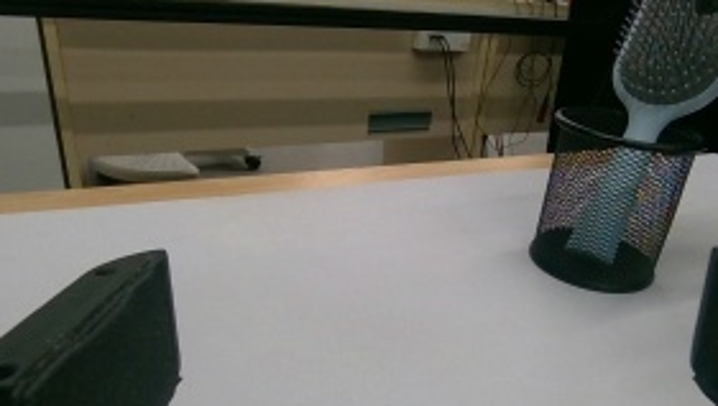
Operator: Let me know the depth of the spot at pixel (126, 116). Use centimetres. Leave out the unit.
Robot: 137.3
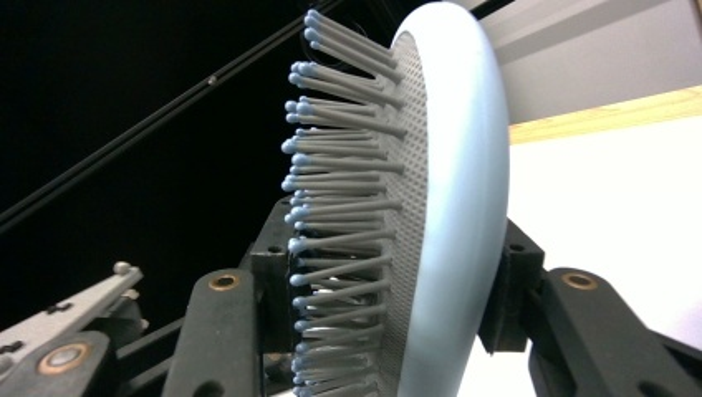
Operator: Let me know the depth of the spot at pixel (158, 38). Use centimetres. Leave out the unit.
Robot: 107.3
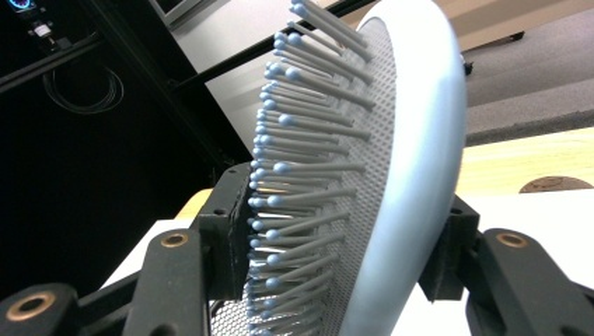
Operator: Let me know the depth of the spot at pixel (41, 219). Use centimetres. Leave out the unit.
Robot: 108.4
